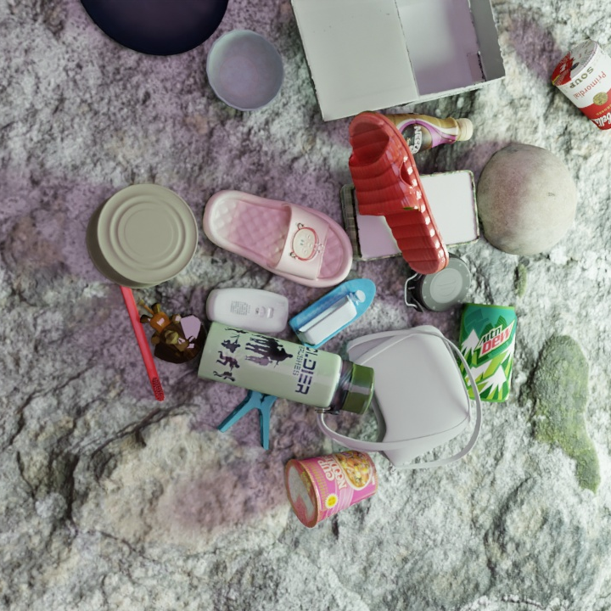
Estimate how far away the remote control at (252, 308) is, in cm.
107.0
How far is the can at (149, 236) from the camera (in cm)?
98.4
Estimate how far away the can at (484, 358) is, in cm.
118.6
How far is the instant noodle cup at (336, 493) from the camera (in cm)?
110.2
